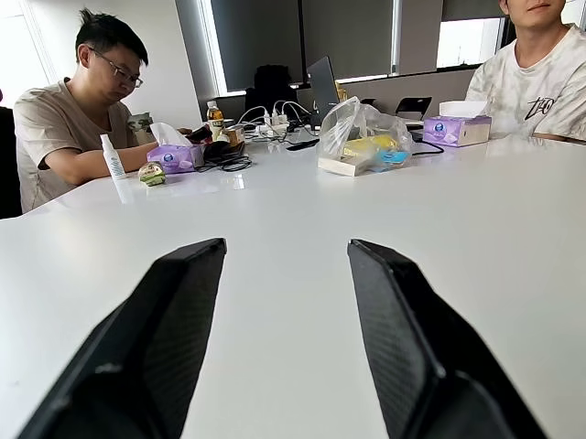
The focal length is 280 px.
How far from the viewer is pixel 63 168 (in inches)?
30.73

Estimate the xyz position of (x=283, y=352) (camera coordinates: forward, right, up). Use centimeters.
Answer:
(19.4, -0.9, -8.3)

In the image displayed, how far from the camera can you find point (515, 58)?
84.8 centimetres

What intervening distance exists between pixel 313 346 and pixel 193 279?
14.5cm

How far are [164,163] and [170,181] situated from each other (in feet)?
0.274

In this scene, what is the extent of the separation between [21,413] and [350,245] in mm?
235

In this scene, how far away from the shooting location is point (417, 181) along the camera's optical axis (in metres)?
0.477

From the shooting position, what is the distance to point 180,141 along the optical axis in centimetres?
71.2

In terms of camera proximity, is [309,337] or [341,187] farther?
[341,187]

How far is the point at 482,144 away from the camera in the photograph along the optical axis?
2.200ft

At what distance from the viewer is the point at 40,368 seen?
7.99 inches

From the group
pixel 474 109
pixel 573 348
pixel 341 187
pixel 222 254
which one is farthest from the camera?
pixel 474 109

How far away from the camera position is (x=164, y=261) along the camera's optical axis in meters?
0.074

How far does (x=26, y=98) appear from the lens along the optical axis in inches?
31.03

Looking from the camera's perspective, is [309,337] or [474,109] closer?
[309,337]

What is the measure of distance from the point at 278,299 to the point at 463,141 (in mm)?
679

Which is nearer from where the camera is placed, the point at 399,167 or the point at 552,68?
the point at 399,167

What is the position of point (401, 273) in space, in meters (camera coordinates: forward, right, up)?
(0.068, 0.026, -0.010)

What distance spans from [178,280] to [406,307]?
0.053 meters

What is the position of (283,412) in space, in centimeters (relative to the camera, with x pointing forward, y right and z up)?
(15.8, -0.7, -10.1)

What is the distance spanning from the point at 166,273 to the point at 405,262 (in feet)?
0.197

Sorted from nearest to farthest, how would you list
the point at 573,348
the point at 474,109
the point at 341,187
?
the point at 573,348 → the point at 341,187 → the point at 474,109

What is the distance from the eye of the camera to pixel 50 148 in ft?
2.553
